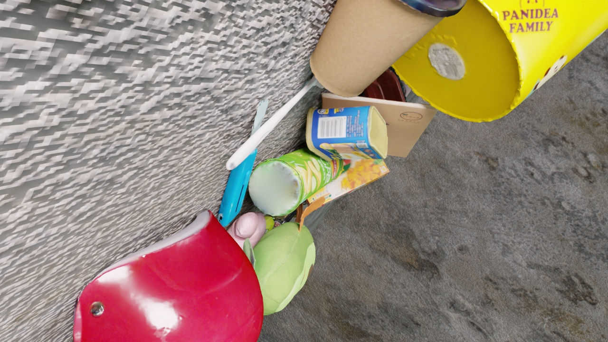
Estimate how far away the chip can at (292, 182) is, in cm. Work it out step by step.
Edge pixels: (268, 215), (340, 160)
Real span across the line of sight ≈ 12.9 cm
Apparent span = √((340 − 268)² + (215 − 160)²) = 91 px
Focal length ≈ 440 px
Depth = focal length × real span ÷ apparent span = 440 × 12.9 ÷ 91 = 62.4 cm
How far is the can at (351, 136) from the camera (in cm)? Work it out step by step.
Edge pixels: (305, 134), (386, 132)
Real span across the line of sight ≈ 10.7 cm
Apparent span = √((386 − 305)² + (134 − 132)²) = 81 px
Depth = focal length × real span ÷ apparent span = 440 × 10.7 ÷ 81 = 58.1 cm
